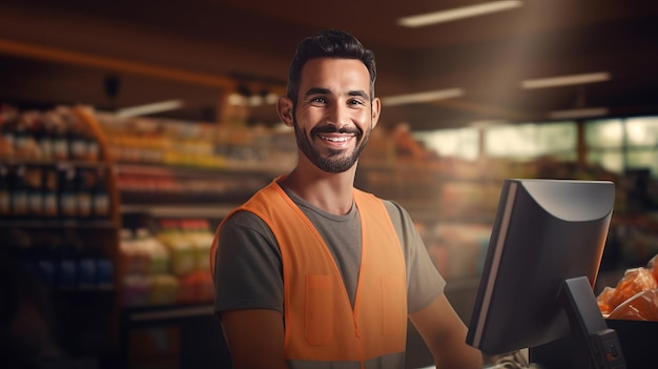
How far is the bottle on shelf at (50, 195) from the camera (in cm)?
444.5
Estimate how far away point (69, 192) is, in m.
4.52
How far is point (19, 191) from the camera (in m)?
4.35
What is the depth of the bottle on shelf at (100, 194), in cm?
461.7
